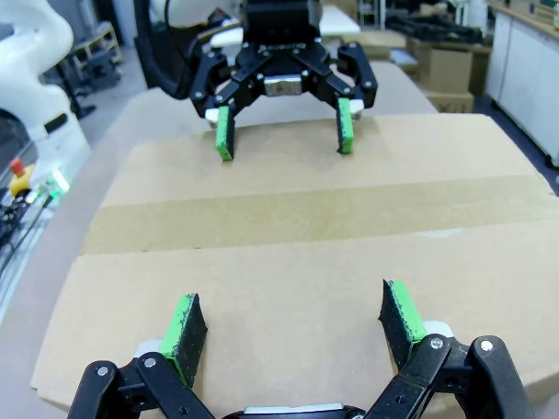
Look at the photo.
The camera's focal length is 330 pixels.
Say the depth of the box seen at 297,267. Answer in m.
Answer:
Approx. 0.165 metres
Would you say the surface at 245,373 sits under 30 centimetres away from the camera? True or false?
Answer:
True
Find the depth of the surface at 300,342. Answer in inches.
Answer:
Approx. 5.2 inches
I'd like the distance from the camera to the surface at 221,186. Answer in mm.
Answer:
Approx. 223 millimetres
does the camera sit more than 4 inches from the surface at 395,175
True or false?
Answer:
True
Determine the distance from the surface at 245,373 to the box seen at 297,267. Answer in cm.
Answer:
Approx. 6.0 centimetres
